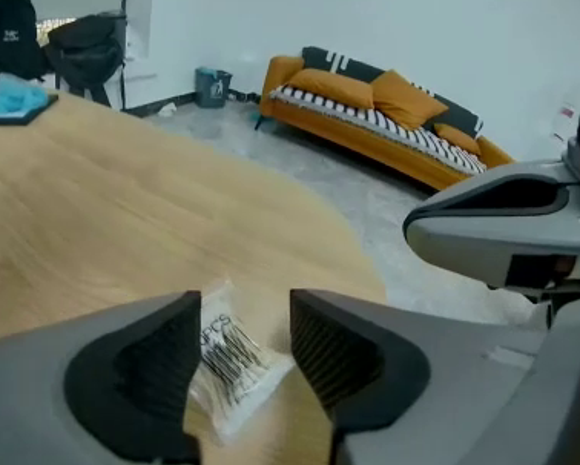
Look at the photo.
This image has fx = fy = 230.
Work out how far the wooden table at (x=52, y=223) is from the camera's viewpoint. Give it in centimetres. Its depth is about 17.3 cm.
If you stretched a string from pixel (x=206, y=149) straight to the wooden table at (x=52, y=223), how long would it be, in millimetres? Estimated: 266 mm.
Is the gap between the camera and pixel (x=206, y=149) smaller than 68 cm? yes
